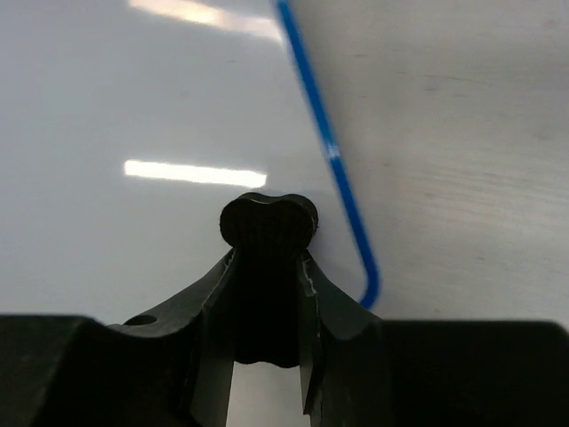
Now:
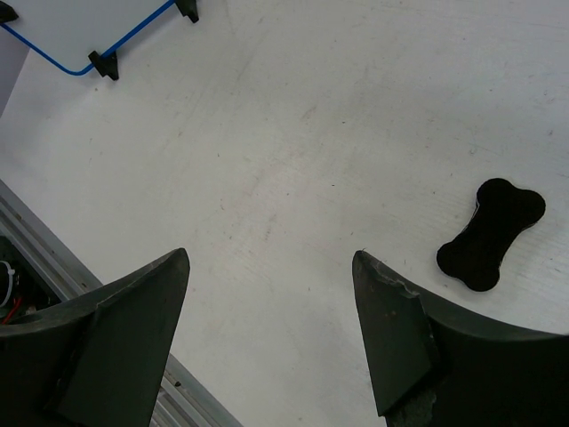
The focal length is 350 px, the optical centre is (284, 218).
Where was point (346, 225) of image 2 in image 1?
hidden
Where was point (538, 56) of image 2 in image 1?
out of view
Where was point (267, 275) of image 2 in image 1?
hidden
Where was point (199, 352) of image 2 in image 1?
out of view
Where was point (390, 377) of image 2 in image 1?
on the gripper
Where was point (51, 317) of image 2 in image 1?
on the gripper
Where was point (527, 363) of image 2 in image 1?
on the gripper
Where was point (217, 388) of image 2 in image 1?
out of view
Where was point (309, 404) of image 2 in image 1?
out of view
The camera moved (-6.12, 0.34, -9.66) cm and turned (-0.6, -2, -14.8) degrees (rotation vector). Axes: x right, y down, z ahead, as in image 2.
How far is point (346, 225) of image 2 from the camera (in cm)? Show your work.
In image 1: hidden, so can't triangulate
Depth by eye ≈ 28.8 cm
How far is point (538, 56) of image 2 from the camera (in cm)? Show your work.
In image 1: out of view, so can't triangulate
Depth by eye ≈ 24.2 cm
